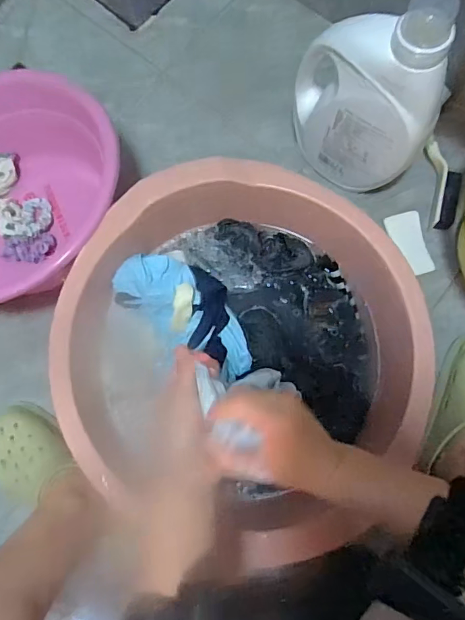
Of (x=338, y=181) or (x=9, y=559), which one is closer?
(x=9, y=559)

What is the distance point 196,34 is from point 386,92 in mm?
438

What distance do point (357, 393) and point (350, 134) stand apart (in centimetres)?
35.1

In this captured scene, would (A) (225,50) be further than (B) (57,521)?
Yes

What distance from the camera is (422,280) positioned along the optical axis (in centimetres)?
70.6

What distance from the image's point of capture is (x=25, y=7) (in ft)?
2.750

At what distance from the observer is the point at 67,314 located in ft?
1.731

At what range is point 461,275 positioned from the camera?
2.341 ft

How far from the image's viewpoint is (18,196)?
2.467ft

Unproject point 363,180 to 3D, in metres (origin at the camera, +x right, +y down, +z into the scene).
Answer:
(0.198, -0.195, 0.683)

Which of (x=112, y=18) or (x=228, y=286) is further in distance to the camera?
(x=112, y=18)

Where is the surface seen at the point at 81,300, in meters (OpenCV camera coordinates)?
(-0.180, -0.011, 0.539)

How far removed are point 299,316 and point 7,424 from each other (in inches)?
16.95

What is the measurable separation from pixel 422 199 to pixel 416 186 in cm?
3.0

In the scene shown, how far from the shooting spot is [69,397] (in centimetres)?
51.3

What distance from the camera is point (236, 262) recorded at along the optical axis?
0.635 meters

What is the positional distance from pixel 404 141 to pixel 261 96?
0.296m

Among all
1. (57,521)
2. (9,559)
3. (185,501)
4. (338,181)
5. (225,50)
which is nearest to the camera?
(185,501)

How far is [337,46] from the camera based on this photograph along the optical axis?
0.545 metres

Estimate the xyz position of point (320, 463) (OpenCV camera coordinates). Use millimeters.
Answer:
(71, 124, 365)

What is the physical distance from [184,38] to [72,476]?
29.10 inches

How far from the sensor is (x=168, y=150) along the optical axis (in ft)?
2.531

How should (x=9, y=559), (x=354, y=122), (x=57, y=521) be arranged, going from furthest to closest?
(x=354, y=122)
(x=57, y=521)
(x=9, y=559)
